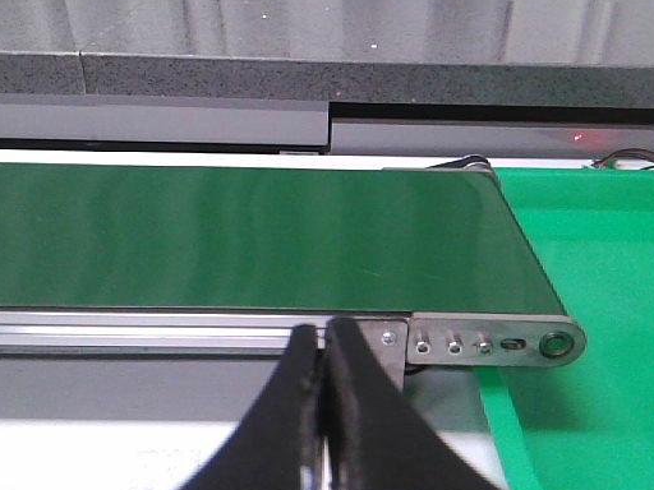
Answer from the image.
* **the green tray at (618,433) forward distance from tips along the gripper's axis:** 16 centimetres
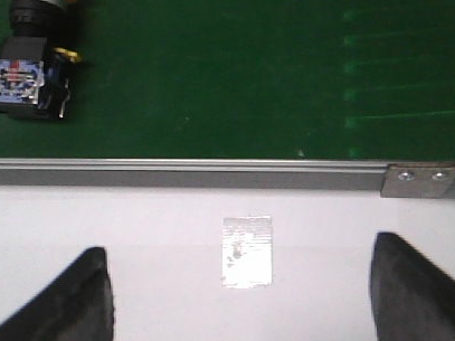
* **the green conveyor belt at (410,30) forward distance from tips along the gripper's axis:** 19 centimetres
